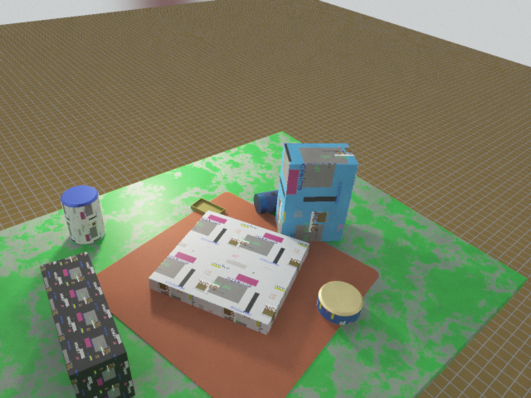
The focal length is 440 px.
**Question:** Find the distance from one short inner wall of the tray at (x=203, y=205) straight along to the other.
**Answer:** 0.071 m

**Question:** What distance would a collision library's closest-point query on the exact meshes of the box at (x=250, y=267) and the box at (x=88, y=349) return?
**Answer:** 0.092 m

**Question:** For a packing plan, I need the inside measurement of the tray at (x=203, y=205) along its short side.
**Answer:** 0.037 m

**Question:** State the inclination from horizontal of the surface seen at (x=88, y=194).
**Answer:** 0°

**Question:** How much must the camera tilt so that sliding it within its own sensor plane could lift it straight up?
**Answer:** 37°

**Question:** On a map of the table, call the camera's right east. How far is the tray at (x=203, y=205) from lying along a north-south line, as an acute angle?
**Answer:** 61°

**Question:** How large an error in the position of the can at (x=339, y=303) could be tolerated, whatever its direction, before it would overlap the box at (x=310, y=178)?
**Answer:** 0.149 m

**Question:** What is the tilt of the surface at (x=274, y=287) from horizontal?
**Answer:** 0°

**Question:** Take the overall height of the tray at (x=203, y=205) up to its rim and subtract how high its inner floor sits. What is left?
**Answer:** 0.008 m

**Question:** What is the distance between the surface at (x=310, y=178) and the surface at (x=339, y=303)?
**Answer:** 0.252 m

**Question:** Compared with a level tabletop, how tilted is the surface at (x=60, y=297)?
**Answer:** 0°

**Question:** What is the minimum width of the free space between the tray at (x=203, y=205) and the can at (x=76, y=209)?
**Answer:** 0.201 m

